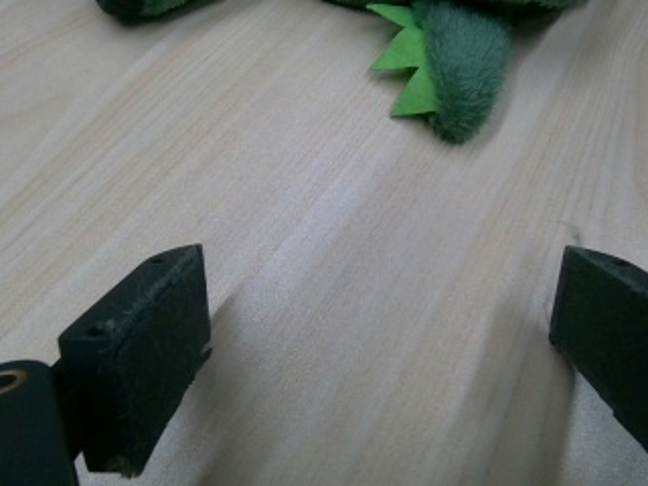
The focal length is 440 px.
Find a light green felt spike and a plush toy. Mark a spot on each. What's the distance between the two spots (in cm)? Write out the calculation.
Light green felt spike: pixel (418, 98), depth ≈ 13.0 cm
Plush toy: pixel (450, 45), depth ≈ 12.7 cm
Difference across the image ≈ 1.7 cm
Depth difference = 13.0 - 12.7 = 0.3 cm
Straight-line distance = √(difference across the image² + depth difference²) = √(1.7² + 0.3²) = 1.7 cm
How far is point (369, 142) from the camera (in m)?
0.131
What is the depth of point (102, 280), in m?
0.110
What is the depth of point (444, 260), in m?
0.113
